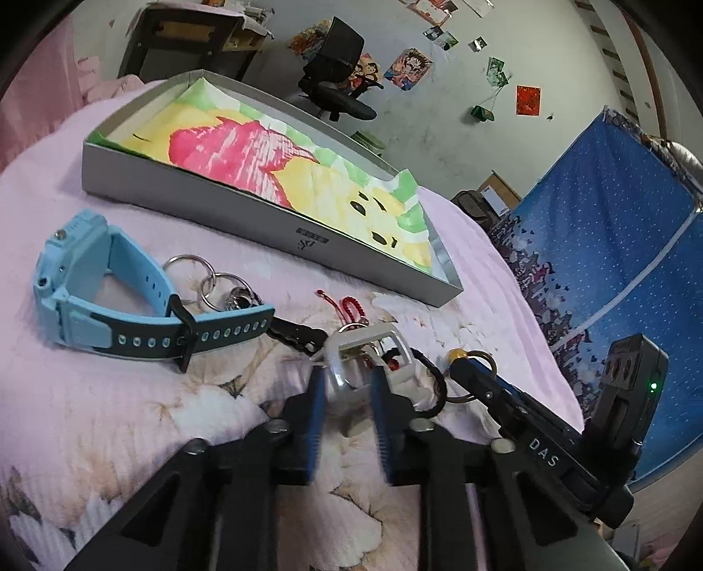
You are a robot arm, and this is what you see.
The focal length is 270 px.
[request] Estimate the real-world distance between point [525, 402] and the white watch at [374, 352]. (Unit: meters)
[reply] 0.144
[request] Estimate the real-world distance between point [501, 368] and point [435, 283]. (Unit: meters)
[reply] 0.158
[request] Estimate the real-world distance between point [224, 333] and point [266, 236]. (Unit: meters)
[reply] 0.080
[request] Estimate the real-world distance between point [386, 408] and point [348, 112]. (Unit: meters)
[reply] 1.719
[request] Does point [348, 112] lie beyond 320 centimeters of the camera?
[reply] nope
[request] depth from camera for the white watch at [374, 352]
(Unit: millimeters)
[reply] 139
